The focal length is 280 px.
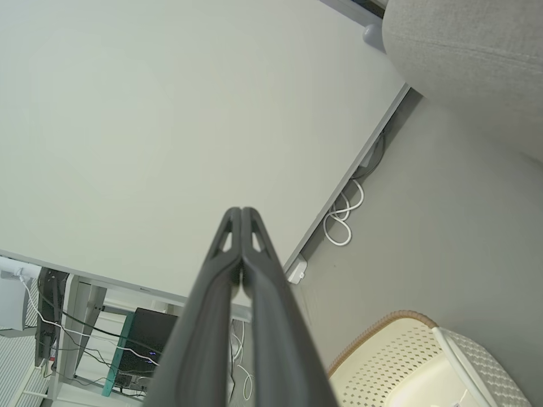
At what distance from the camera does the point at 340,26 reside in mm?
627

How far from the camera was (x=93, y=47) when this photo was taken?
0.556 meters

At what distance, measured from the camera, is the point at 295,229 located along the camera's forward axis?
0.909 meters

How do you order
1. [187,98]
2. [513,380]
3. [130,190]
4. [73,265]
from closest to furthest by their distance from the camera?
1. [513,380]
2. [187,98]
3. [130,190]
4. [73,265]

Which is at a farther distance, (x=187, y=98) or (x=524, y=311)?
(x=187, y=98)

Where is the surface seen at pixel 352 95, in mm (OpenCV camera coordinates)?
(202, -273, 713)

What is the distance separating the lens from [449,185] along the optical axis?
2.020 feet

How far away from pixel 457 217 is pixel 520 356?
0.840 feet

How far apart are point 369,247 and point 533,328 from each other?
37.6cm

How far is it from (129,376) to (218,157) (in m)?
1.723

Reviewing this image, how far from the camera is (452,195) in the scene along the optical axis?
1.981 ft

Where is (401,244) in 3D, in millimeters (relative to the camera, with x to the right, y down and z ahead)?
(304, 96, 679)

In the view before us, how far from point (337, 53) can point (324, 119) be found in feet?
0.509

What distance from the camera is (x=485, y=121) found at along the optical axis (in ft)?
1.004

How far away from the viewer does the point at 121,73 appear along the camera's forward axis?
59.3cm

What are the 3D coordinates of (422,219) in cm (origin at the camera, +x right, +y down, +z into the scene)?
(33.6, 3.6, 64.9)

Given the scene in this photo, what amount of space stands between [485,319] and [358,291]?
11.92 inches

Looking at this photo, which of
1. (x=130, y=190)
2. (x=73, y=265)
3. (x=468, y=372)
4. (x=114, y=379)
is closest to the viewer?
(x=468, y=372)

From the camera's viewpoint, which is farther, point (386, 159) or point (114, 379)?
point (114, 379)

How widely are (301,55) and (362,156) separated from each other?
325mm

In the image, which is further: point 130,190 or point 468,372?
point 130,190

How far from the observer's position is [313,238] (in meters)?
1.026

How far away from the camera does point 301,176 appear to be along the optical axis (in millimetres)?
810
